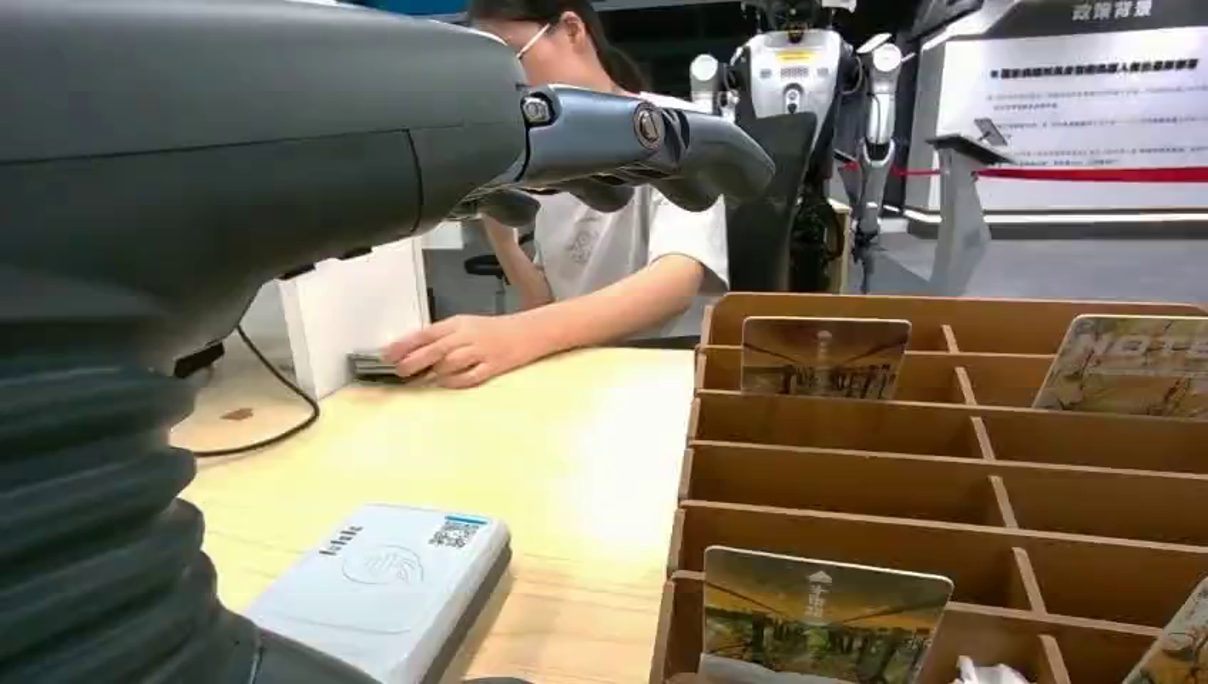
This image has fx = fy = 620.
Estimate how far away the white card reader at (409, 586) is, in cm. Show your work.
Real size ≈ 8.2 cm
Endpoints: (318, 545), (491, 624)
Apparent size = √((491 - 318)² + (624 - 545)²) = 190 px
Depth = focal length · real size / apparent size = 620 · 8.2 / 190 = 26.8 cm
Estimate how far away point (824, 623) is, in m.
0.141
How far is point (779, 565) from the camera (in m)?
0.133
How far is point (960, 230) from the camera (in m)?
2.148
